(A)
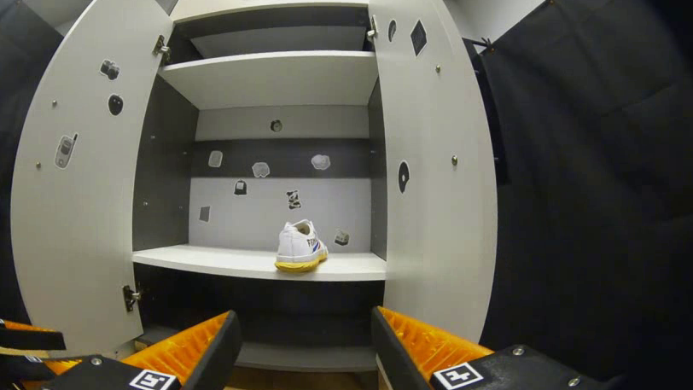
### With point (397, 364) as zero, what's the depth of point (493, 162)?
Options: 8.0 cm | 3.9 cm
8.0 cm

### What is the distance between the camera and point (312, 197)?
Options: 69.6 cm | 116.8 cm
69.6 cm

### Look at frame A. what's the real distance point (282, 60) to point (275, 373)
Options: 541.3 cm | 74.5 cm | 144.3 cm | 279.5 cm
74.5 cm

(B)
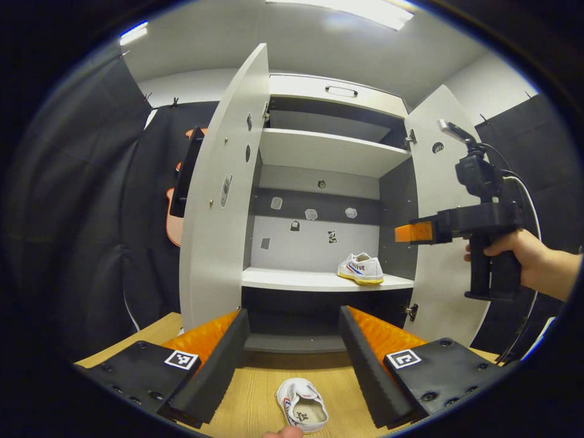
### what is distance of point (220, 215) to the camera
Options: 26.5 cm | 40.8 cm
26.5 cm

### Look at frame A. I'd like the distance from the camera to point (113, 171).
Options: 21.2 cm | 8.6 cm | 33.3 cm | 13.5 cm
33.3 cm

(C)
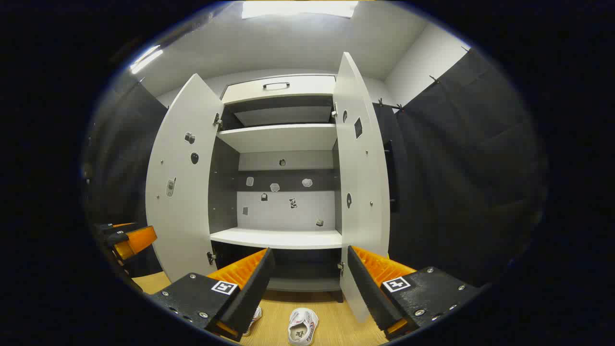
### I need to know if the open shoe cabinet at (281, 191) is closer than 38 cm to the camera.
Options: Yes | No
No

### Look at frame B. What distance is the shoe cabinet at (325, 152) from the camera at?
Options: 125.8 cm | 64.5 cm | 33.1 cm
64.5 cm

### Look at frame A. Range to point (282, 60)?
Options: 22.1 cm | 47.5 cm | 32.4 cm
47.5 cm

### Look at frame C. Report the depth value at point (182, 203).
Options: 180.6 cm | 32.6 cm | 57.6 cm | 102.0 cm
32.6 cm

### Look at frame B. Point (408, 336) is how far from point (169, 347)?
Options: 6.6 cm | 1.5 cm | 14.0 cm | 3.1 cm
14.0 cm

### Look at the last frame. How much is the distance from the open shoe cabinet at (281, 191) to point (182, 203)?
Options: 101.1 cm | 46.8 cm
46.8 cm

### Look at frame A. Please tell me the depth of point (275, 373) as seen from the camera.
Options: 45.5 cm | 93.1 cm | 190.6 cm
45.5 cm

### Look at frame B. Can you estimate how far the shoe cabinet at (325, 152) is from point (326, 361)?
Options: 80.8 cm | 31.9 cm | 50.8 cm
80.8 cm

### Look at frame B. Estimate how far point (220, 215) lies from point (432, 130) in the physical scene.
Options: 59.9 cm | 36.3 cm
59.9 cm

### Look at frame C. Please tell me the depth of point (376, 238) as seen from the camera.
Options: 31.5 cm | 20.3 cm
20.3 cm

